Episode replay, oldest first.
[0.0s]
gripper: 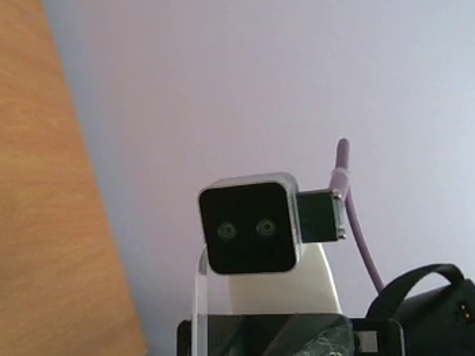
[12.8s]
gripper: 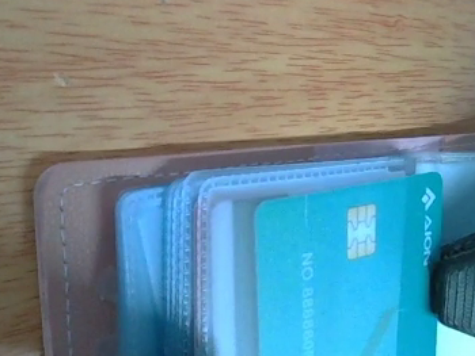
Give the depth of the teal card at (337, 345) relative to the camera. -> 11.3 cm
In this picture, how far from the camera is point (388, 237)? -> 11.9 cm
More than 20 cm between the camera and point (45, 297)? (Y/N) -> N
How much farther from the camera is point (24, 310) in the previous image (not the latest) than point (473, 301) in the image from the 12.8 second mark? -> 35.7 cm
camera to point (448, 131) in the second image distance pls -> 14.6 cm
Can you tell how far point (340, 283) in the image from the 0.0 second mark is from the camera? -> 74.6 cm
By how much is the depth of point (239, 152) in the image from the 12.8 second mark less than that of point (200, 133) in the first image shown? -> 67.6 cm
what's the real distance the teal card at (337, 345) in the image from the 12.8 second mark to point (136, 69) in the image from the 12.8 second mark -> 7.0 cm
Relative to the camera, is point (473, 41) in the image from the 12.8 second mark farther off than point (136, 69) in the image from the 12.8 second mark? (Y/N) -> Y
